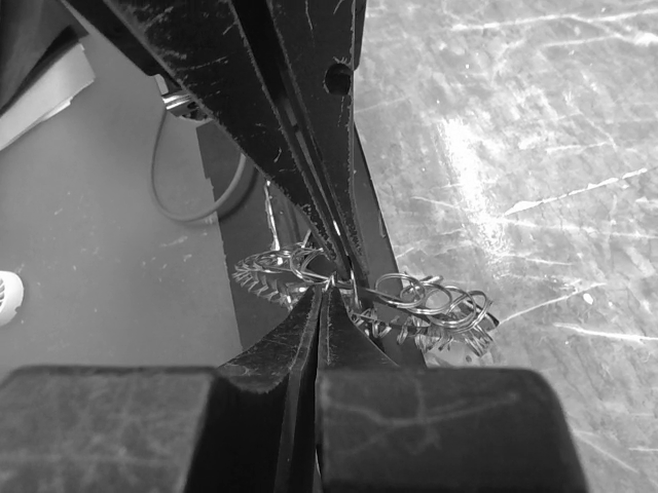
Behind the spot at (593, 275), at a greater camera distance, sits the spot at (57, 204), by 0.157m.
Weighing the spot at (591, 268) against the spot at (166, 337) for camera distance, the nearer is the spot at (591, 268).
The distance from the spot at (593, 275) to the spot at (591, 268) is 0.006m.
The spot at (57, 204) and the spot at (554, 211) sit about 0.526m from each other.
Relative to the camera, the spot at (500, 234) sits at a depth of 0.337m.
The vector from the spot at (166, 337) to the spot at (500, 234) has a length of 0.322m.
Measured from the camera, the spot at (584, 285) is 0.312m away.
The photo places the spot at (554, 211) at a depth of 0.331m.
